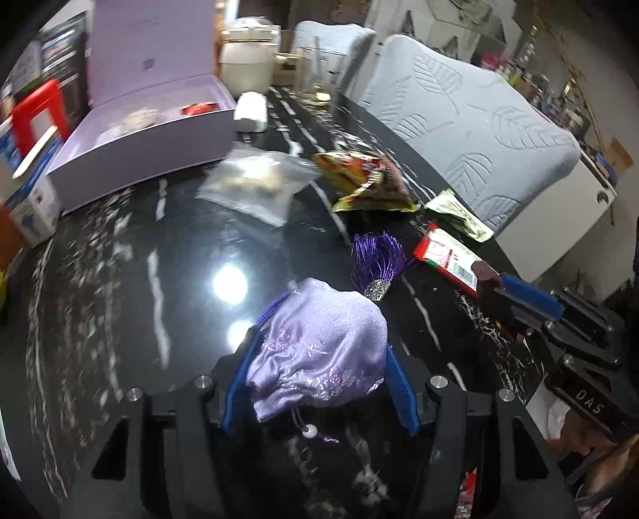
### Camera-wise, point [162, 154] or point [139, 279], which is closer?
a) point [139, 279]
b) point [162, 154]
a

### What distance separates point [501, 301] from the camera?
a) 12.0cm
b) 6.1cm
a

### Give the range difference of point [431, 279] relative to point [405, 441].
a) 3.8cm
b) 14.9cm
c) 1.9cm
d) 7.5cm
d

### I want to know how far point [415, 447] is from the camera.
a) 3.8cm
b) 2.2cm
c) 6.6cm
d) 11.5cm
d

